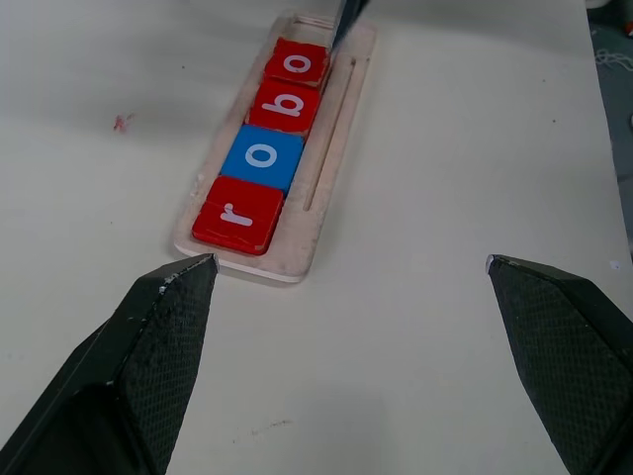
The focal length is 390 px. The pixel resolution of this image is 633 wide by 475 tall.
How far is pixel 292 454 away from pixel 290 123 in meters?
0.139

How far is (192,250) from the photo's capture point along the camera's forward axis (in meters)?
0.157

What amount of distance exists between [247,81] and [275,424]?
0.163 metres

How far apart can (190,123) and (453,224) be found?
13.3cm

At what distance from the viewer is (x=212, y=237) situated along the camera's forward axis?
0.513ft

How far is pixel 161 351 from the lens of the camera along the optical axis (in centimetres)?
6.9

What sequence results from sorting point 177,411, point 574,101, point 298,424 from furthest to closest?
point 574,101 > point 298,424 > point 177,411

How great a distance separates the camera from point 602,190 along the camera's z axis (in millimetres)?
193

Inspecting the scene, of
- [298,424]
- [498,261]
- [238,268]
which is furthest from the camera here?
[238,268]

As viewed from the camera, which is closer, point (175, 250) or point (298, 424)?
point (298, 424)

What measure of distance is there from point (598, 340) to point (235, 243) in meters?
0.122

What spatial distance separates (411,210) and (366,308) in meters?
0.053

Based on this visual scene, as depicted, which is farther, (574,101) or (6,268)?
(574,101)

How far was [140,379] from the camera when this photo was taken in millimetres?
62

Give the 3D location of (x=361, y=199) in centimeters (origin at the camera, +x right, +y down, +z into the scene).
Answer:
(2.0, -1.8, 17.9)

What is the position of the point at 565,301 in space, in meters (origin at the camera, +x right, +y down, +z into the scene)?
(0.046, 0.011, 0.071)

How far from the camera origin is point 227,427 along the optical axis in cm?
13.0

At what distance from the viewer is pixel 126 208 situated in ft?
0.538

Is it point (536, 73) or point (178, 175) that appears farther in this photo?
point (536, 73)

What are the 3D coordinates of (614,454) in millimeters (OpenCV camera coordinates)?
(49, 36, 64)

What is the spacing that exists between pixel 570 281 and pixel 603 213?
0.143 m

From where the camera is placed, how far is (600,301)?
0.070m

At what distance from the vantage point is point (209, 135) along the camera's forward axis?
7.33 inches
